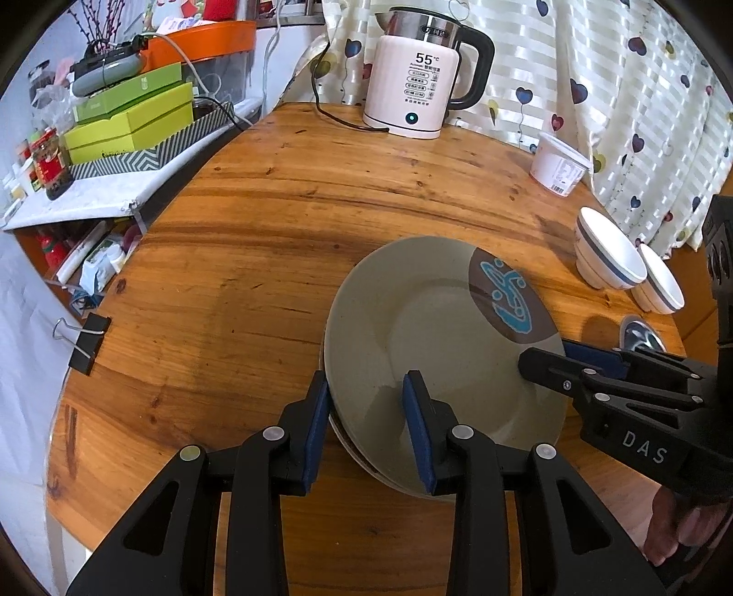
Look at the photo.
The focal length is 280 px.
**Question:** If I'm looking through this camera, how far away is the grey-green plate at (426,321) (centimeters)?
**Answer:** 15.1 centimeters from the camera.

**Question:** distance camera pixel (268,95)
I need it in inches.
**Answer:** About 20.2 inches from the camera.

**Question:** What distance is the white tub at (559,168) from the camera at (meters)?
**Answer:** It's about 0.349 meters away.

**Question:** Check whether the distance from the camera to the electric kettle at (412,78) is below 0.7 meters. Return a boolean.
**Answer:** true

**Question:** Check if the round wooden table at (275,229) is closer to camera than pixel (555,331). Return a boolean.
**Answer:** false

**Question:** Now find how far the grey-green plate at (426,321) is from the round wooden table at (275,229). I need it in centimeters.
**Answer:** Looks like 15.2 centimeters.

